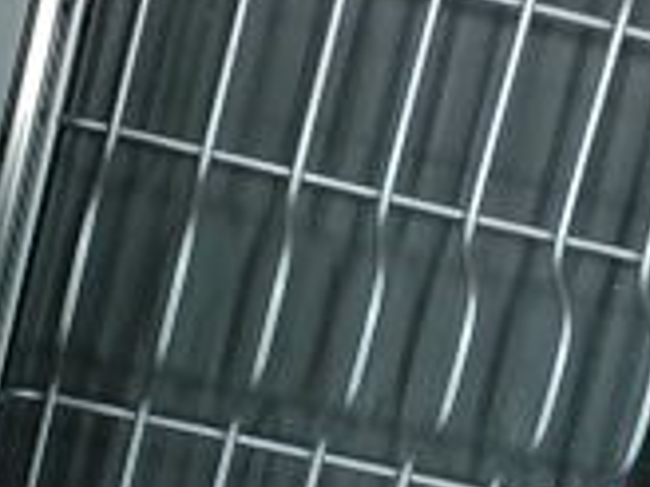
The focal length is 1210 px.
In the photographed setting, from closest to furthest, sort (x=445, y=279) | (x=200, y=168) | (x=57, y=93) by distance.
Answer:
(x=57, y=93) < (x=200, y=168) < (x=445, y=279)

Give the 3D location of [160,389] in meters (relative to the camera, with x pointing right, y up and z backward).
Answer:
(-0.057, -0.051, -0.417)

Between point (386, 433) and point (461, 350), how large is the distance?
68mm

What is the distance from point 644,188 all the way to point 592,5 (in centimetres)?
6.6

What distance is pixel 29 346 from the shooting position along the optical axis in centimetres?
40.8

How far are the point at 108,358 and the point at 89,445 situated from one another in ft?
0.102

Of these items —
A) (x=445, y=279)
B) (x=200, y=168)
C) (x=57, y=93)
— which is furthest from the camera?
(x=445, y=279)

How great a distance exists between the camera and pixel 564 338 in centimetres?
38.1

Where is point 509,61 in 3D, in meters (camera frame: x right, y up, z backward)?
(0.060, 0.060, -0.405)

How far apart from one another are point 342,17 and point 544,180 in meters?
0.091

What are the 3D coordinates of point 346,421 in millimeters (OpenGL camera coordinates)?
(8, -63, -428)

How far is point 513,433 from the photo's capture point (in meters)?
0.436

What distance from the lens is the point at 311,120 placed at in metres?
0.398

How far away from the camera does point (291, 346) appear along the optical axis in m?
0.424

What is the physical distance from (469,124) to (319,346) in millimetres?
94

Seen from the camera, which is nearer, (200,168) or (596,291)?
(200,168)

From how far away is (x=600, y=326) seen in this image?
0.439m

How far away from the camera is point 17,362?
0.407 meters

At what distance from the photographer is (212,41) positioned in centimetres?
41.6

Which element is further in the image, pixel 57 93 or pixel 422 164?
pixel 422 164

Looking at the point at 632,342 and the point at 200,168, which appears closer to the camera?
the point at 200,168

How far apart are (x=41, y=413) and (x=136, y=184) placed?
0.280 ft

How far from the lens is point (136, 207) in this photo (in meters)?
0.413
